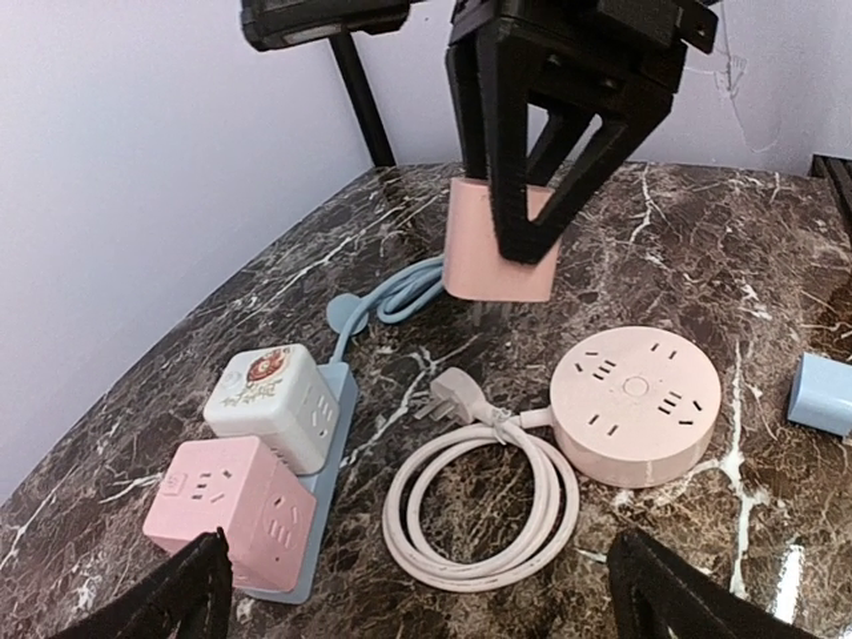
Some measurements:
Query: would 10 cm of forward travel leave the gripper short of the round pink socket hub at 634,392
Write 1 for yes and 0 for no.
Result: 1
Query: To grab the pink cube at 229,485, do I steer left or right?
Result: left
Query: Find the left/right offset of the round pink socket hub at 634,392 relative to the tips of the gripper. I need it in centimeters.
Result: right 11.8 cm
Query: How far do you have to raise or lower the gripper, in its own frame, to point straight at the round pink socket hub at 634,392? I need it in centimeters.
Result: down 4.3 cm
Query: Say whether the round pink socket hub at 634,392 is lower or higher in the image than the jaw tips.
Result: higher
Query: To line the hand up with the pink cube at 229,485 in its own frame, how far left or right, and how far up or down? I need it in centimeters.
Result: left 8.7 cm and down 5.7 cm
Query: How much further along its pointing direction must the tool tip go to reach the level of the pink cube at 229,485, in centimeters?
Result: 7.7 cm
